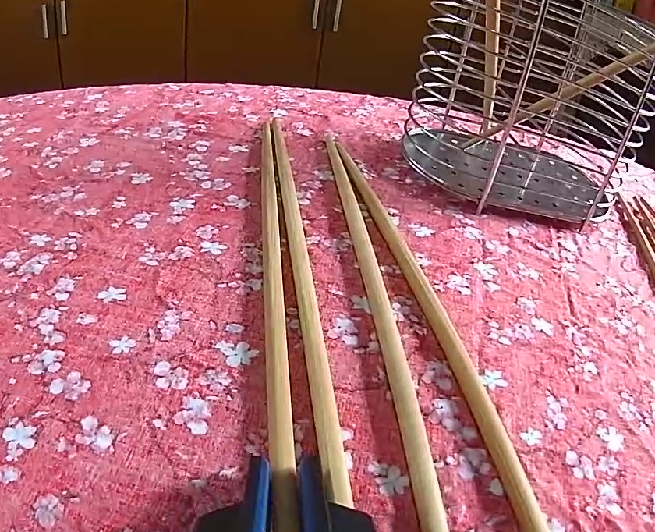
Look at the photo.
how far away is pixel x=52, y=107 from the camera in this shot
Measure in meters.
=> 0.304 meters
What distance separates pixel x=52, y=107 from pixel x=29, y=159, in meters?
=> 0.089 meters
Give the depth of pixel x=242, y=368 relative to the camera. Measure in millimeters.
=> 150 millimeters
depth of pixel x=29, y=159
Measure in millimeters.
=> 241 millimeters
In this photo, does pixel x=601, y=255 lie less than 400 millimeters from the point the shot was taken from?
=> Yes
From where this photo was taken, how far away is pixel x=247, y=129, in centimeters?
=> 29.0 centimeters
